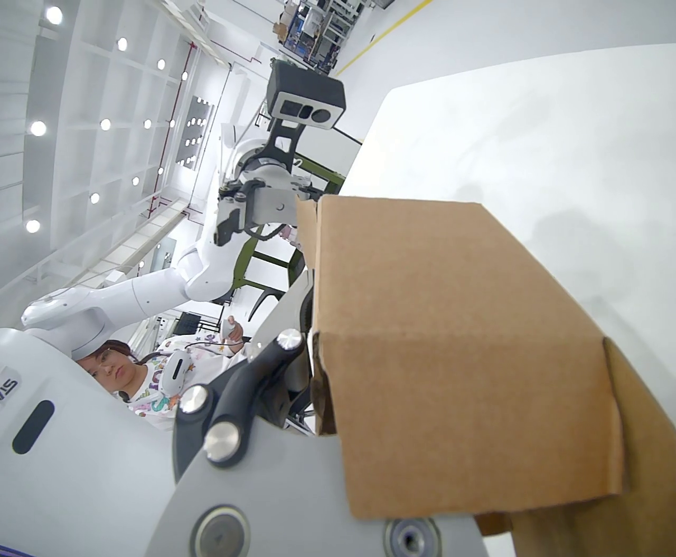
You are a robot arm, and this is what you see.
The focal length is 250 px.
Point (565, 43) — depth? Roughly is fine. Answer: It's roughly 0.82 m from the lens.
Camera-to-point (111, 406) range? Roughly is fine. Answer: I'd estimate 0.37 m.
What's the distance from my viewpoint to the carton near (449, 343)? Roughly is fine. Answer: It's about 0.06 m away.
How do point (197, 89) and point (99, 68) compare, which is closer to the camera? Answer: Point (99, 68), by the look of it.
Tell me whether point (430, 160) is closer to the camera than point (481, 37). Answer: yes
